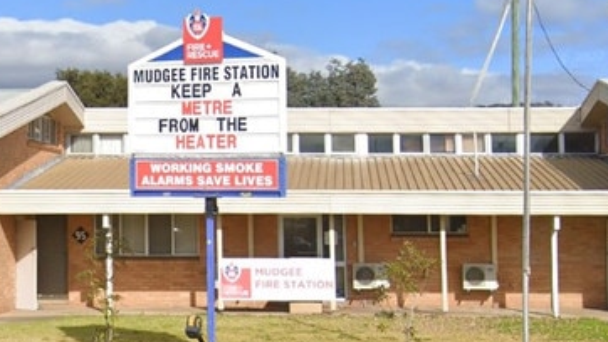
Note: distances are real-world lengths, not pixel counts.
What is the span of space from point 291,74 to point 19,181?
165ft

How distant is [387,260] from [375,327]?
414cm

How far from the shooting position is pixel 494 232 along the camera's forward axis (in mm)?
22878

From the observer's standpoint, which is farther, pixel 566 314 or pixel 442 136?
pixel 442 136

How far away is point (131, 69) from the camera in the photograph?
1415cm

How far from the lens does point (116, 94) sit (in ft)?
208

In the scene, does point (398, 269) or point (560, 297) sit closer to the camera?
point (398, 269)

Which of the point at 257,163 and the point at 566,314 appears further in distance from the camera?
the point at 566,314

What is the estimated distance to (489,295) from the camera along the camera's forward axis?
2304cm

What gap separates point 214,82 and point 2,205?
28.9 feet

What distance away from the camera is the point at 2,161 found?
21.4 m

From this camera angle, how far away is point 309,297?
69.2ft

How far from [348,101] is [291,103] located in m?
4.95

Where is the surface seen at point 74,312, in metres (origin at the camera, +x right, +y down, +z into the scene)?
(-5.06, 3.13, 21.69)

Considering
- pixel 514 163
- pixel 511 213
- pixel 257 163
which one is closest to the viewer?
pixel 257 163

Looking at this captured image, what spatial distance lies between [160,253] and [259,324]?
14.3ft

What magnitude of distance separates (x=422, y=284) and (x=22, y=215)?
9214 mm

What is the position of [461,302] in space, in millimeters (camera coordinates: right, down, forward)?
(3634, 3054, 22991)

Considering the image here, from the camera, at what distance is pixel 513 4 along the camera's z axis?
14.5m

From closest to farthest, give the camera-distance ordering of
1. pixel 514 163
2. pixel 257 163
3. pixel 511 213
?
1. pixel 257 163
2. pixel 511 213
3. pixel 514 163

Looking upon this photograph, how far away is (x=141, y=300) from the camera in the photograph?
906 inches

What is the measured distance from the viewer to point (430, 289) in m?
23.2

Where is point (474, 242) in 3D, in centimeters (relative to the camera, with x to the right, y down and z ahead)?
(395, 166, 2305)
